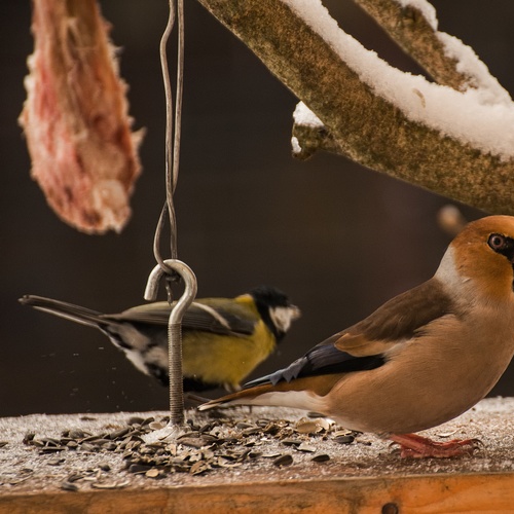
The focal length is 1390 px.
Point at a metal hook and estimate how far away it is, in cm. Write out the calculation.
Location: (174, 331)
Edge pixels: (172, 259), (178, 426)
Size in pixels = sqrt((178 - 172)^2 + (426 - 259)^2) = 167 px
True size: about 7.4 cm
Distance = focal length * true size / size in pixels = 1390 * 7.4 / 167 = 61.6 cm
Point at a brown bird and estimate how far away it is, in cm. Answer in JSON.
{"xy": [421, 342], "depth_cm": 59.3}
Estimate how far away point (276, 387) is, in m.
0.610
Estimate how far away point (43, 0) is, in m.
0.725
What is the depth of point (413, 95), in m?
0.595
